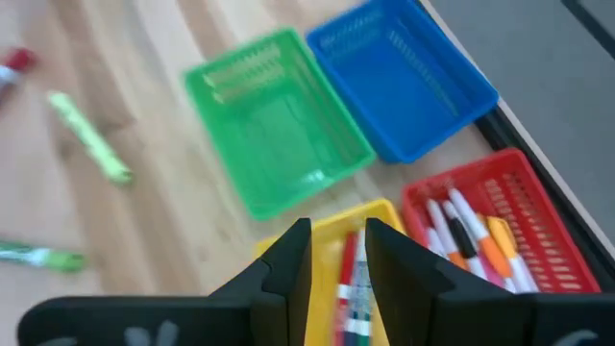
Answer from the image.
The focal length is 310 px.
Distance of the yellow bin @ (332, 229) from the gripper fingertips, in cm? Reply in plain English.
It's 15.5 centimetres.

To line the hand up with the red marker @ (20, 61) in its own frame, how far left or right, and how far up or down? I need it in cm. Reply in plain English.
Go 31.9 centimetres to the left and 5.4 centimetres up.

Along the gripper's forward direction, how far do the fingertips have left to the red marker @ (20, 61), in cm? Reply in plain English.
It's 25.6 centimetres.

